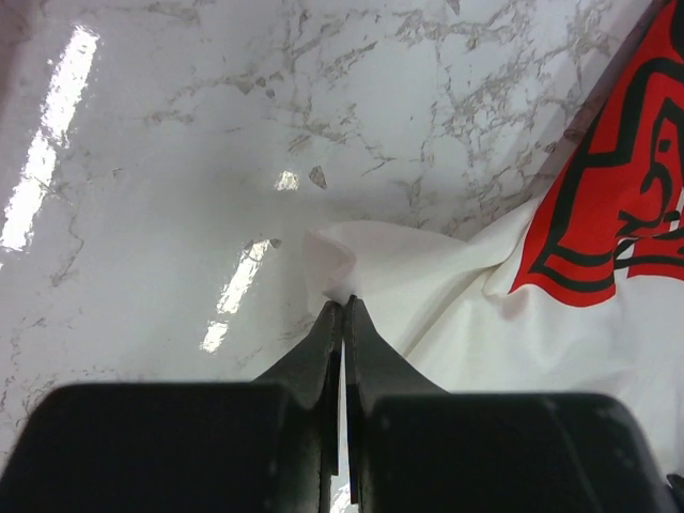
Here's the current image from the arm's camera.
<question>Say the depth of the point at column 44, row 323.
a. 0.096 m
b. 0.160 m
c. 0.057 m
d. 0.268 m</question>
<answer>b. 0.160 m</answer>
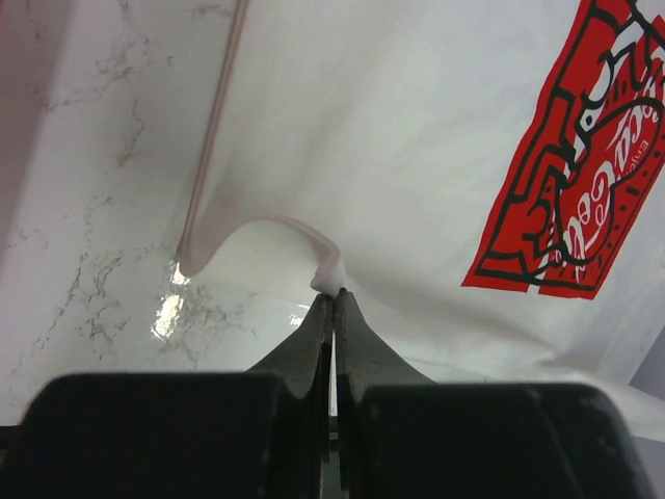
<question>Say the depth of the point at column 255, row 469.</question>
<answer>0.031 m.</answer>
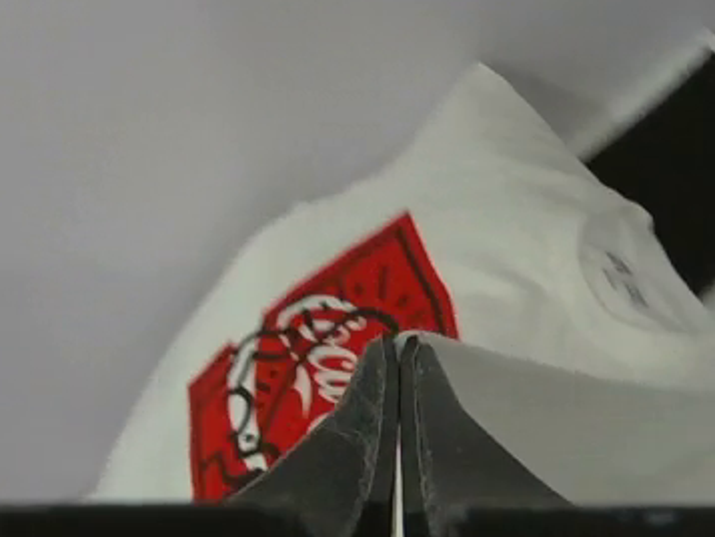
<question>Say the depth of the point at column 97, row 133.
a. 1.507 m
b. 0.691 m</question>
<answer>b. 0.691 m</answer>
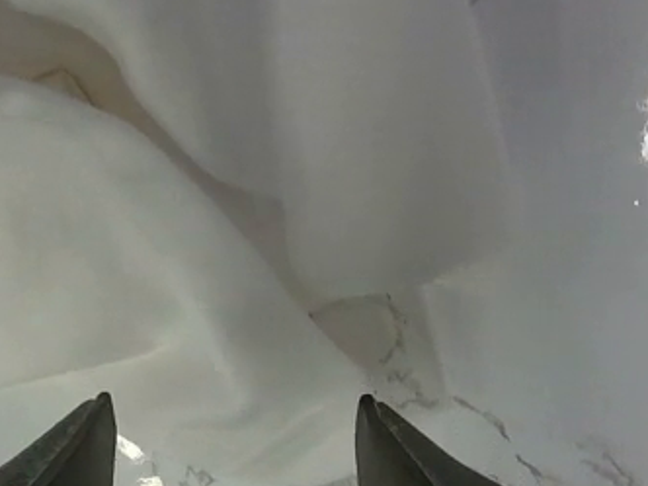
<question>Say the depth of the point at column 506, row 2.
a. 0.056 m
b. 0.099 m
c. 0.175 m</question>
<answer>c. 0.175 m</answer>
